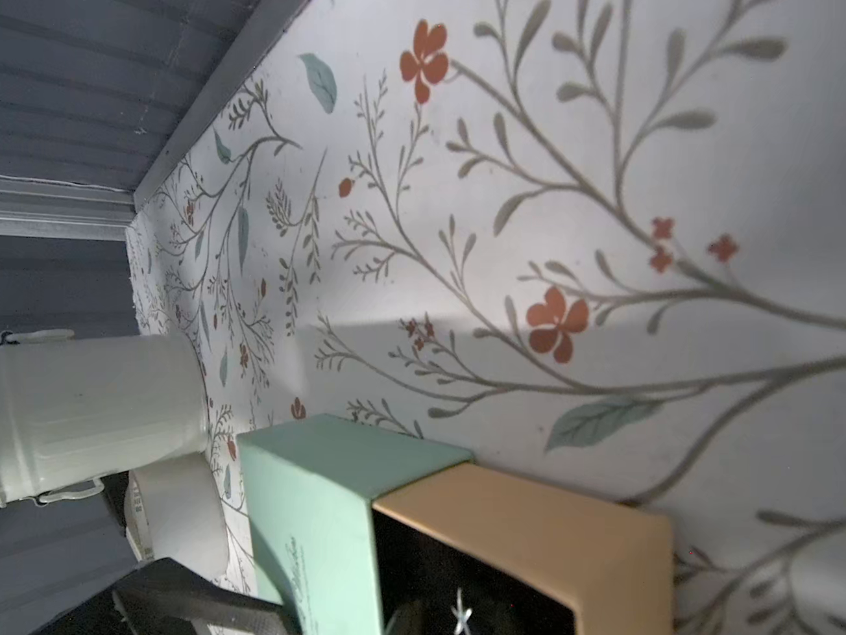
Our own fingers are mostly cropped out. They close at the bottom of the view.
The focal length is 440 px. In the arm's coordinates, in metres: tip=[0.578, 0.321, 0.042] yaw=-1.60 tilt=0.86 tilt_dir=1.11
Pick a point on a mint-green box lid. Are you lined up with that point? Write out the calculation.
Mint-green box lid: at (322, 464)
Spot straight below the gripper: (463, 630)
Error right in the image ≈ -0.053 m
Error up in the image ≈ 0.024 m
Image right, in the arm's axes = (cos(yaw), sin(yaw)) = (cos(-1.60), sin(-1.60)) = (-0.029, -1.000)
Image up, in the arm's axes = (-sin(yaw), cos(yaw)) = (1.000, -0.029)
Move = error right × image right + error up × image up = -0.053 × (-0.029, -1.000) + 0.024 × (1.000, -0.029) = (0.026, 0.052) m
Goal = tip + move = (0.578, 0.321) + (0.026, 0.052) = (0.604, 0.373) m
Length of the move = √(0.026² + 0.052²) = 0.058 m
Lined up (within 0.02 m)? 0.058 ≥ 0.02, so no
